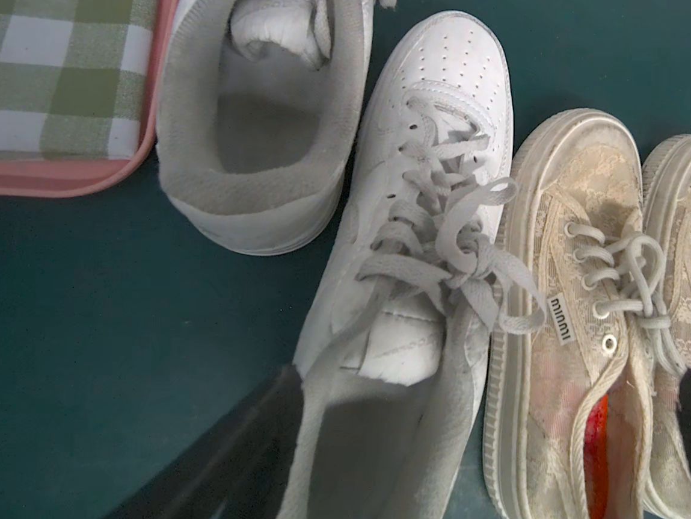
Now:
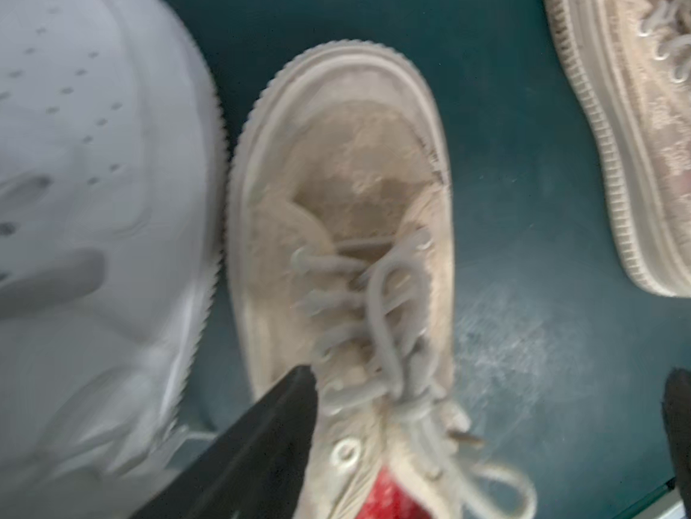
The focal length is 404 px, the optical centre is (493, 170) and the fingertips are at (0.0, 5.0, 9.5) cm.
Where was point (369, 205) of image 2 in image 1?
[593, 213]
